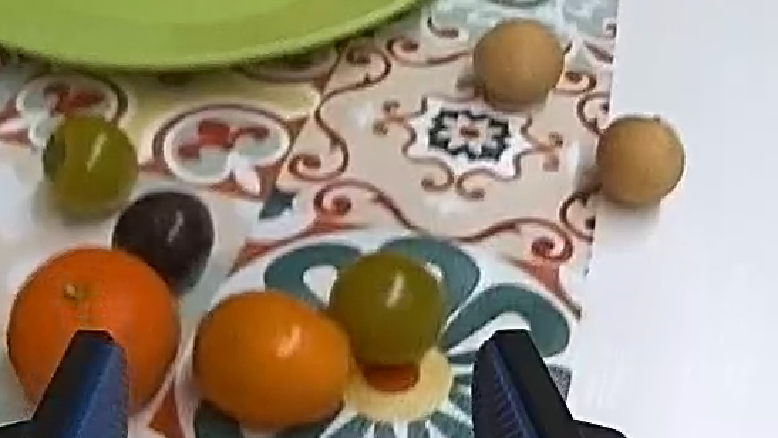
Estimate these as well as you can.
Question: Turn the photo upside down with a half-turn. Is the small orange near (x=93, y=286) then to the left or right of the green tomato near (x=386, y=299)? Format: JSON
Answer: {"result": "right"}

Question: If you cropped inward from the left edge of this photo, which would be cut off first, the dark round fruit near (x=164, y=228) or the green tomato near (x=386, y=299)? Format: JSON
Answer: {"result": "the dark round fruit"}

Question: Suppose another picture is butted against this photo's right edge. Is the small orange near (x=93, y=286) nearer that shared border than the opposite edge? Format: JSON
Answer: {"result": "no"}

